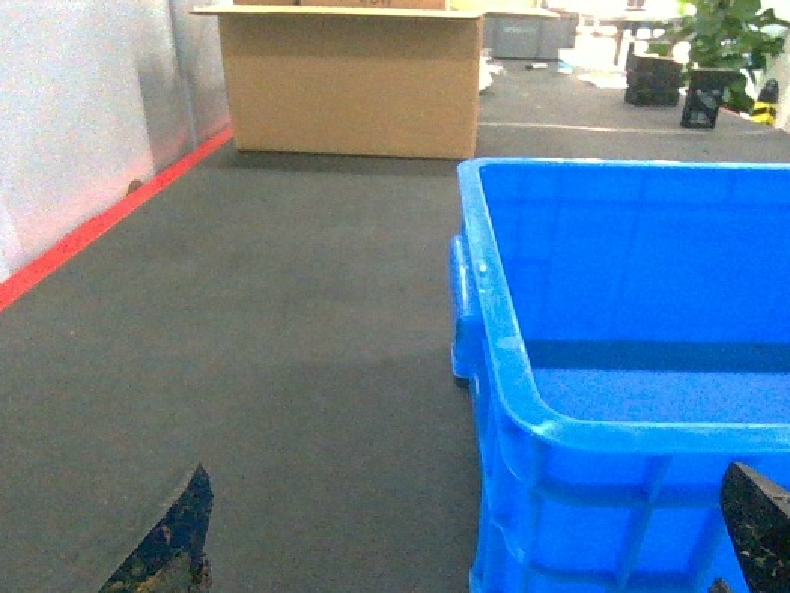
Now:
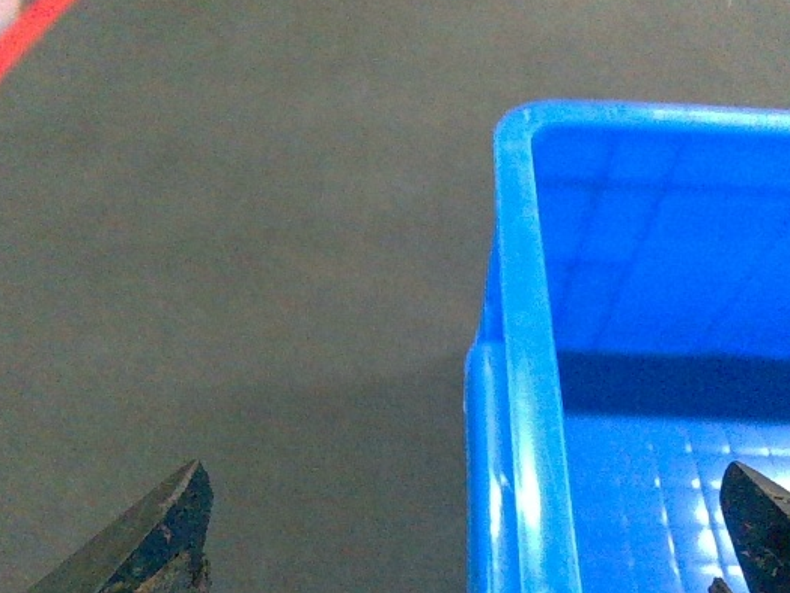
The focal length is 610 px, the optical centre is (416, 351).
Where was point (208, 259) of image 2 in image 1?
[269, 305]
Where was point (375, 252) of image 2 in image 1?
[386, 301]
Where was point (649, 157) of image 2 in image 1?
[545, 182]
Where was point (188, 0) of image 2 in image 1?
[247, 183]
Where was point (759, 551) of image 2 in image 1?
on the gripper
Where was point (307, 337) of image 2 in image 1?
[340, 340]
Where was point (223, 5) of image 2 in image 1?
[272, 185]
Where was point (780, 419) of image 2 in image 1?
[670, 369]
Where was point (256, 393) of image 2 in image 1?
[306, 365]
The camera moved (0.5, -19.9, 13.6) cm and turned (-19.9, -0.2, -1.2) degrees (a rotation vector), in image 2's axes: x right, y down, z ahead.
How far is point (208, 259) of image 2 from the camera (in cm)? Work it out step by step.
Match in image 1: (269, 305)
Lens distortion: small
Without the rotation = (269, 305) rotated by (19.9, 0.2, 1.2) degrees = (261, 73)
Parallax in y = 73 - 259 = -186 px
Pixels from centre = 73 - 351 = -278 px
Depth = (focal length × move down - pixels from centre × move ahead) / parallax = (610 × (-19.9) - (-278) × 13.6) / (-186) = (-12139 - (-3780.8)) / (-186) = -8358.2 / (-186) = 44.9 cm
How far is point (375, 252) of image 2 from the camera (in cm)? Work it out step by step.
Match in image 1: (386, 301)
Lens distortion: small
Without the rotation = (386, 301) rotated by (19.9, 0.2, 1.2) degrees = (389, 71)
Parallax in y = 71 - 252 = -181 px
Pixels from centre = 71 - 351 = -280 px
Depth = (focal length × move down - pixels from centre × move ahead) / parallax = (610 × (-19.9) - (-280) × 13.6) / (-181) = (-12139 - (-3808)) / (-181) = -8331 / (-181) = 46.0 cm
